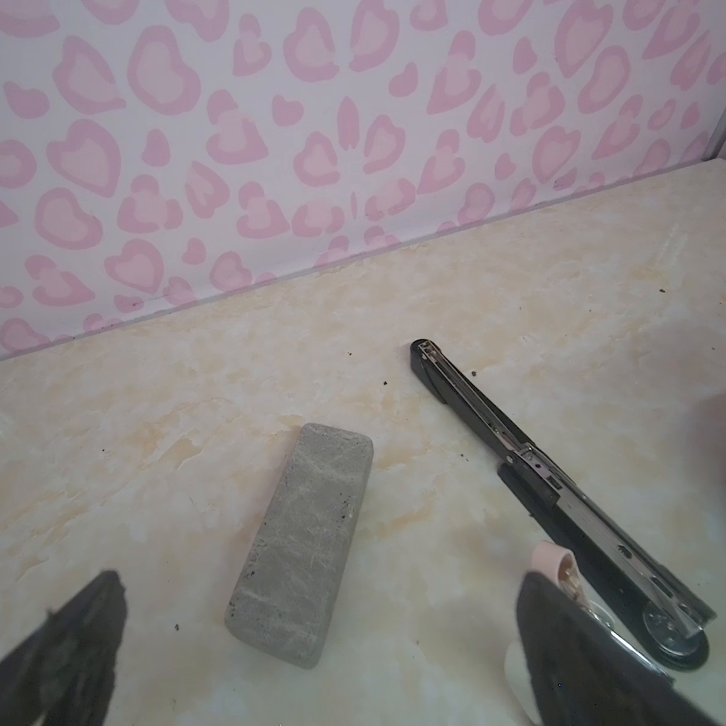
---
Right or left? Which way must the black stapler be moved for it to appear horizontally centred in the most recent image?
left
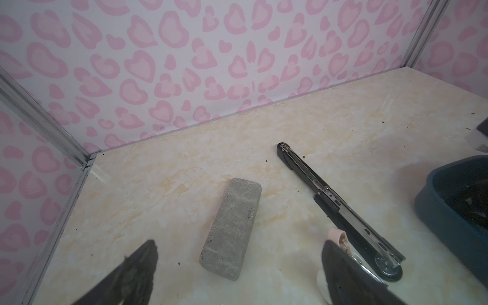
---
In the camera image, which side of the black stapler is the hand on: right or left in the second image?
left
